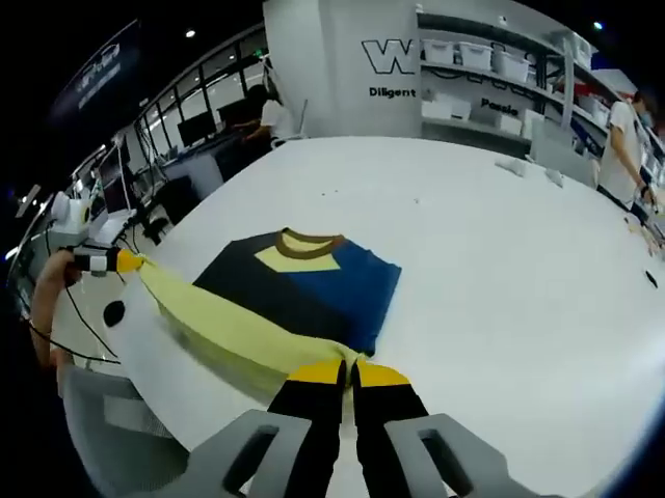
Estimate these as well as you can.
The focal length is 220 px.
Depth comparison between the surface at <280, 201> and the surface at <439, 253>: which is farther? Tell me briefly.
Looks like the surface at <280, 201>.

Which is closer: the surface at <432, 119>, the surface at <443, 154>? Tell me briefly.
Going with the surface at <443, 154>.

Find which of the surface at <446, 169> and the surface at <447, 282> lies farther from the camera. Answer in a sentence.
The surface at <446, 169> is the farther one.

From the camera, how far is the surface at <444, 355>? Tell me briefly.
Maybe 0.230 m.

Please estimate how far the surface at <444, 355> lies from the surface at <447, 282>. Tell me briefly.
Roughly 0.117 m.

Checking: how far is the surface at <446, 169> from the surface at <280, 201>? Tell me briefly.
Looks like 0.502 m.

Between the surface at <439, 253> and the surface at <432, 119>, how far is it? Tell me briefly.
Roughly 1.782 m.

